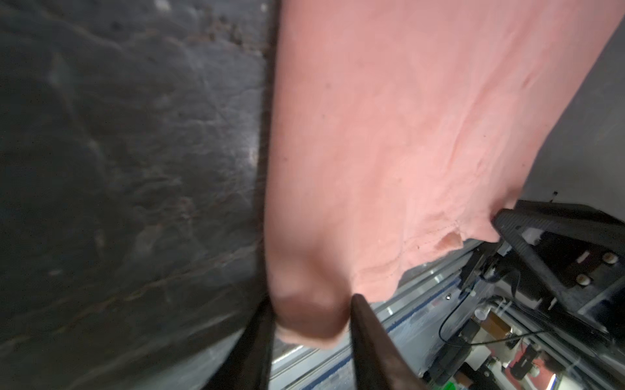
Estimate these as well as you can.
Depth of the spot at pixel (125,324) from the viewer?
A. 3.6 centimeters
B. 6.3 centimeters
B. 6.3 centimeters

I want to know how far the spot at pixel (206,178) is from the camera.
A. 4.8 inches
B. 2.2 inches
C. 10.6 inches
B. 2.2 inches

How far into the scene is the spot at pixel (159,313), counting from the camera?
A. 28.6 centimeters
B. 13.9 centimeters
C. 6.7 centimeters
C. 6.7 centimeters

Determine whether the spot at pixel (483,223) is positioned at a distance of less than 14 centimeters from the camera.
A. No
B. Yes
A. No

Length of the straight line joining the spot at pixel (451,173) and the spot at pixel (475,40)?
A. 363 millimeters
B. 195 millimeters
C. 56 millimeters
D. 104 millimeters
C. 56 millimeters

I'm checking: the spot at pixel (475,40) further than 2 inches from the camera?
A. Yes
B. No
A. Yes

